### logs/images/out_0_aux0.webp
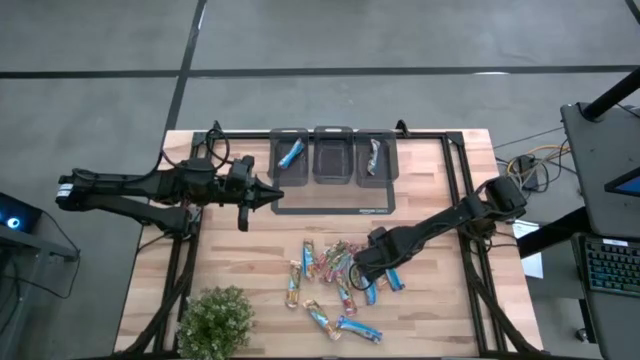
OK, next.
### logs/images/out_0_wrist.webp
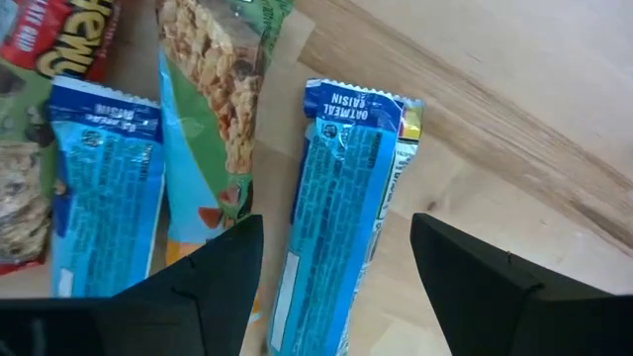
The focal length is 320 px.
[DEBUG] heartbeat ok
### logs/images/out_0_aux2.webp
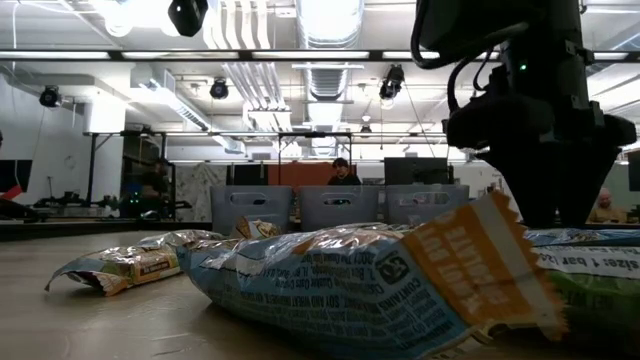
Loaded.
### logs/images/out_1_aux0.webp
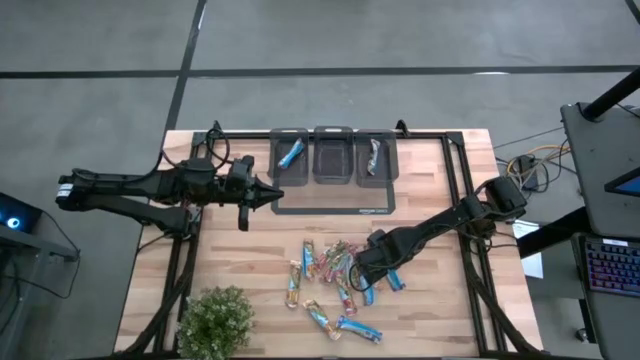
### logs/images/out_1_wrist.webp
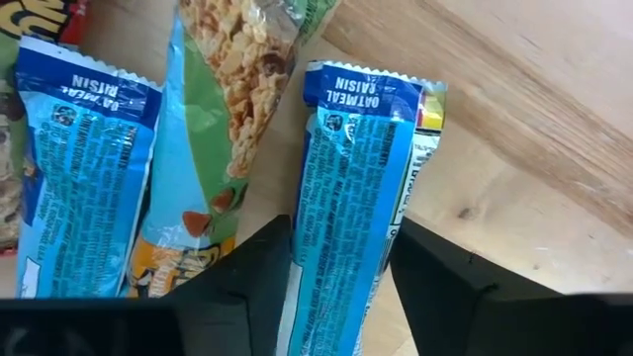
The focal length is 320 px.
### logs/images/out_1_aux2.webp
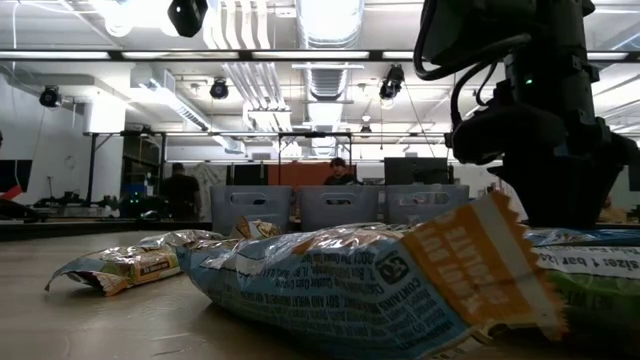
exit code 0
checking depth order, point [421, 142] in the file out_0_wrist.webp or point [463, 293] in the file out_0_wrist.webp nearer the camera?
point [463, 293] in the file out_0_wrist.webp

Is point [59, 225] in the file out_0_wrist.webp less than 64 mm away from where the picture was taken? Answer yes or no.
no

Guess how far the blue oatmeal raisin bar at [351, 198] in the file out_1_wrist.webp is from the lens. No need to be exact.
86 mm

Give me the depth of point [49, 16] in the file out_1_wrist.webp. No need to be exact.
72 mm

